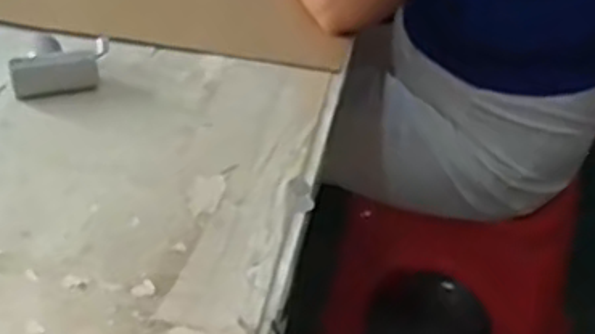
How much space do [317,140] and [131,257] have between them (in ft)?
0.70

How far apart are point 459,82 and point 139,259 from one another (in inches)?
21.18

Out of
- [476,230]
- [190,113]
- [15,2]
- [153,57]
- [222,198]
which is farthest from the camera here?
[476,230]

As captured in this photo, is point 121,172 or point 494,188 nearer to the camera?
point 121,172

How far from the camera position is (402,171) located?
106.9 centimetres

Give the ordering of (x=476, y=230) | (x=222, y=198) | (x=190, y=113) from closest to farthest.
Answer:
1. (x=222, y=198)
2. (x=190, y=113)
3. (x=476, y=230)

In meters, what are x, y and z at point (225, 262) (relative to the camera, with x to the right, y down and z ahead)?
(-0.050, 0.066, 0.621)

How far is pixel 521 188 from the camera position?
1.07 metres

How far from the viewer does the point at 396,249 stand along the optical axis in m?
1.24

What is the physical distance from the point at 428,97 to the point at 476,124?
6.6cm

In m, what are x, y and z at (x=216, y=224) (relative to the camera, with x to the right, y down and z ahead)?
(-0.059, 0.042, 0.655)

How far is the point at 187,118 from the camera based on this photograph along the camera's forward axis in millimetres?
768

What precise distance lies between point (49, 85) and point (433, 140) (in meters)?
0.46

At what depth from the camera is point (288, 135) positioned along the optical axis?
0.75 meters

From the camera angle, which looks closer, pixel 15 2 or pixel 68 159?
pixel 68 159

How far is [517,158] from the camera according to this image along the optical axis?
1051 mm

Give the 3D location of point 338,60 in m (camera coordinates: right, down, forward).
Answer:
(0.039, -0.102, 0.864)

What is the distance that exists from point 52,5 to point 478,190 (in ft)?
1.75

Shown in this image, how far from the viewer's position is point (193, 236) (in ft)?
2.11

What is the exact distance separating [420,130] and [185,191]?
1.416ft

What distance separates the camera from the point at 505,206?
1089mm

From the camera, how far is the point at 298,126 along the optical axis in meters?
0.76
